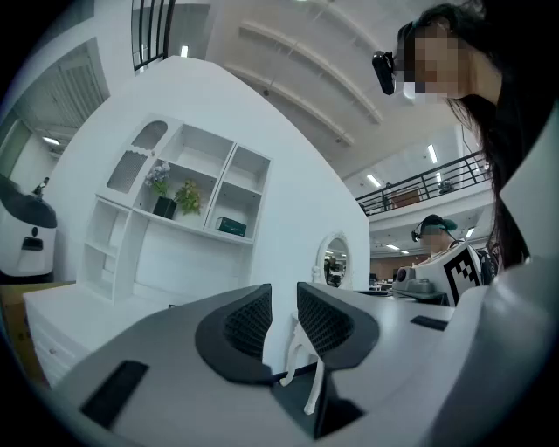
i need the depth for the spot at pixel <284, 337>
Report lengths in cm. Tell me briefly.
Approximately 91.2cm.
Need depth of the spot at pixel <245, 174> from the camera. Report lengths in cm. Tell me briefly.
Estimated at 107.2cm.
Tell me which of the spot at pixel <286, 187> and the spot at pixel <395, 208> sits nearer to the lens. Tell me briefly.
The spot at pixel <286, 187> is closer to the camera.
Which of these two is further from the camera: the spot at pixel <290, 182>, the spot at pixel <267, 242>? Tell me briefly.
The spot at pixel <290, 182> is further.
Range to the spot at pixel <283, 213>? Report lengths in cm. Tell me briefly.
The depth is 117.6cm.
